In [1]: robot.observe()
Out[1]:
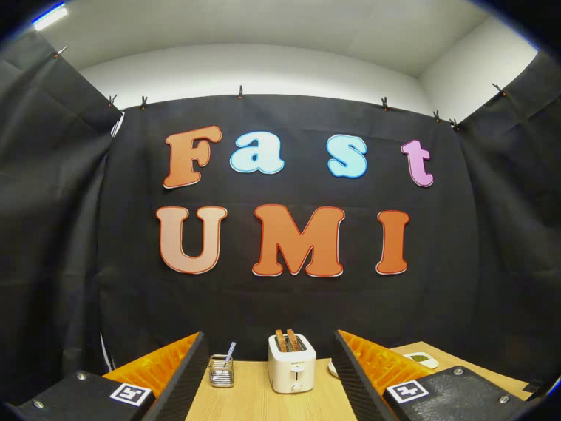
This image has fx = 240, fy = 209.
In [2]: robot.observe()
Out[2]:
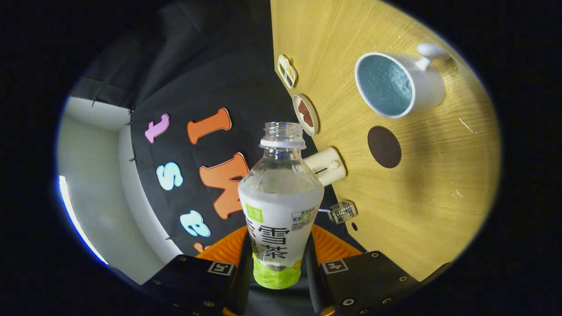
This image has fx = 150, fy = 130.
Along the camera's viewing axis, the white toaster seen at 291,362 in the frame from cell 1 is 0.519 m out.
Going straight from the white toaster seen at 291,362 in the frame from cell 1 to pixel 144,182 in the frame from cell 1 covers 1.001 m.
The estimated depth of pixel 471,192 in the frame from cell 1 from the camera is 1.117 m.
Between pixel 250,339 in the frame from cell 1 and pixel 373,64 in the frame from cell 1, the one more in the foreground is pixel 250,339 in the frame from cell 1.
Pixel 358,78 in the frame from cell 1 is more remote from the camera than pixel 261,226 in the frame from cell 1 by 0.765 m.
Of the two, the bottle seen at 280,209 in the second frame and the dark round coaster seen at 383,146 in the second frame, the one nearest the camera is the bottle.
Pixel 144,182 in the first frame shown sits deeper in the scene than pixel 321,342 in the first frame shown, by 0.154 m.
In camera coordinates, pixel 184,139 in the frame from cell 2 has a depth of 0.850 m.
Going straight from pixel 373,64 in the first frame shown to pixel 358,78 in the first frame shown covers 0.506 m.
